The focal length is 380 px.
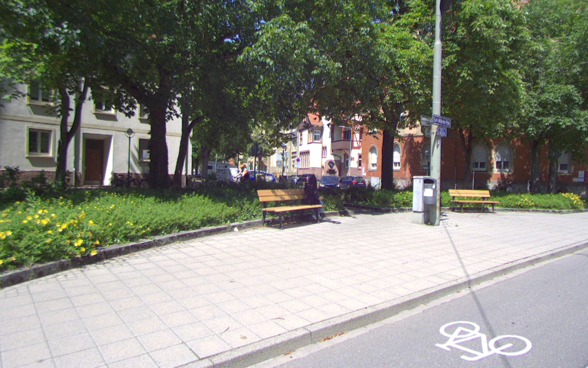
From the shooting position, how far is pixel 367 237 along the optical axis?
8205 millimetres

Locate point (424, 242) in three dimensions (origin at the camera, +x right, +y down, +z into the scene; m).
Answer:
(2.69, 1.17, 8.00)

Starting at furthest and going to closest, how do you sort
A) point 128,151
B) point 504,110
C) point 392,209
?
1. point 128,151
2. point 504,110
3. point 392,209

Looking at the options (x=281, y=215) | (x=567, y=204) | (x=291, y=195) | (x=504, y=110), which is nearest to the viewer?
(x=281, y=215)

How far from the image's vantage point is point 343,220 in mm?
10266

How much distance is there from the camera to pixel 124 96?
1207 centimetres

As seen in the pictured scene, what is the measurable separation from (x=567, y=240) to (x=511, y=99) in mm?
8612

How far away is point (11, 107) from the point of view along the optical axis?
21577mm

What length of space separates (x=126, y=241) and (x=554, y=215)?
1543 cm

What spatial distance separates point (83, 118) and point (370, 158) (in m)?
29.2

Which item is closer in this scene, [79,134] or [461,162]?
[79,134]

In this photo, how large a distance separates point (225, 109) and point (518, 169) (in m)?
30.5

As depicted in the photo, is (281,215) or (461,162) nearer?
(281,215)

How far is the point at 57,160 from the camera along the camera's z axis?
20535 millimetres

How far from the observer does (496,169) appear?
35689 mm

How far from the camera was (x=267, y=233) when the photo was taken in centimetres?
797

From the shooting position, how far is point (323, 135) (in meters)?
60.6

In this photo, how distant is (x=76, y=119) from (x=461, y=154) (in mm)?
31489

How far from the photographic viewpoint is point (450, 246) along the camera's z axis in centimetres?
777

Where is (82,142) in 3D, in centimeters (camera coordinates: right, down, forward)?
(-1387, -258, 2491)

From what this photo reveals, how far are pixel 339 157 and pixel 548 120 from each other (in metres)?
39.2

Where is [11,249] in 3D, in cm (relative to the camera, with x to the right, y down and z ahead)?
(-330, 74, 443)

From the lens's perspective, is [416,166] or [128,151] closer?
[128,151]
